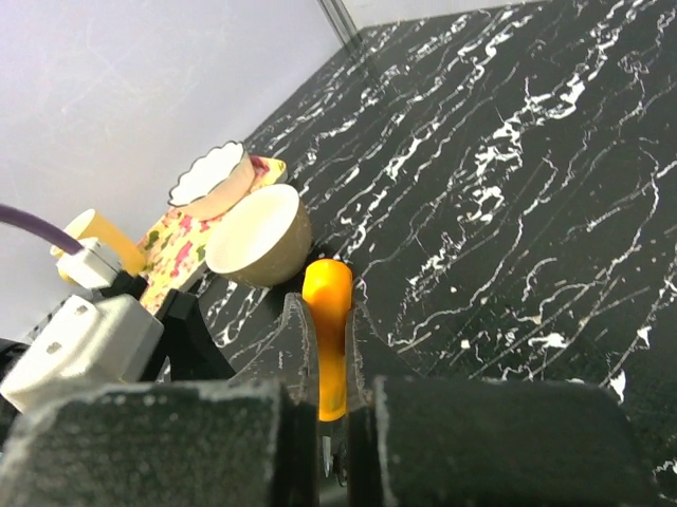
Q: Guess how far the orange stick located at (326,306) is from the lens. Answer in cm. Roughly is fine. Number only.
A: 13
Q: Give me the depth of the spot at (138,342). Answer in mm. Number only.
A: 180
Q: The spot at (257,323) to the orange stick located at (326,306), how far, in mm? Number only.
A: 303
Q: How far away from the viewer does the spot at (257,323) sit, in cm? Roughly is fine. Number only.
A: 41
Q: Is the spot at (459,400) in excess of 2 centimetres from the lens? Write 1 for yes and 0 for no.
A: 1
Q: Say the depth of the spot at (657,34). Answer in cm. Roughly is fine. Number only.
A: 38
